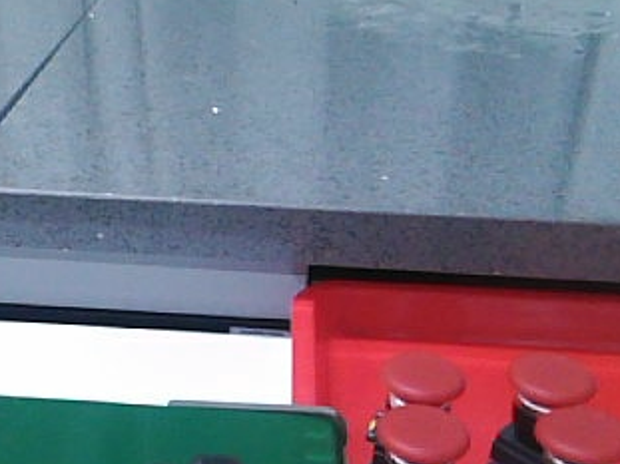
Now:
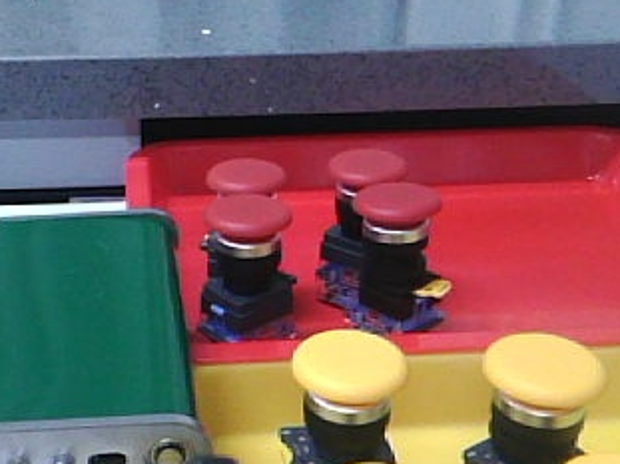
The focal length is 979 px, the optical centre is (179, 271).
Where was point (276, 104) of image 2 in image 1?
[452, 263]
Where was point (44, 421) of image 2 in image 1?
out of view
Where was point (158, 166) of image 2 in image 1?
[324, 310]
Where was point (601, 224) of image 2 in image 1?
out of view
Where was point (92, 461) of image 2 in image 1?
out of view
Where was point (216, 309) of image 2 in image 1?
out of view
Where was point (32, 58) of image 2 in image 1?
[211, 201]
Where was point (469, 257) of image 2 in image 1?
out of view
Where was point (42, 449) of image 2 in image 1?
out of view
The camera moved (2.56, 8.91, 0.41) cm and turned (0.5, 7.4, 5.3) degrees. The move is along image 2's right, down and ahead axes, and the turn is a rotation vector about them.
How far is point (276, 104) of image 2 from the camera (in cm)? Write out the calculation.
Same point in image 1: (452, 263)
Lens distortion: small
Corrected for the turn = (452, 263) rotated by (-0.5, -7.4, -5.3) degrees = (318, 253)
Parallax in y = 253 - 104 = 149 px
Pixels from centre = 253 - 271 = -18 px
Depth = (focal length × move down - pixels from centre × move ahead) / parallax = (979 × 8.91 - (-18) × 0.41) / 149 = (8722.89 - (-7.38)) / 149 = 8730.27 / 149 = 58.6 cm
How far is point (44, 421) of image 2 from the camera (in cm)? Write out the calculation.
Same point in image 1: out of view, so can't triangulate
Depth by eye ≈ 30.6 cm
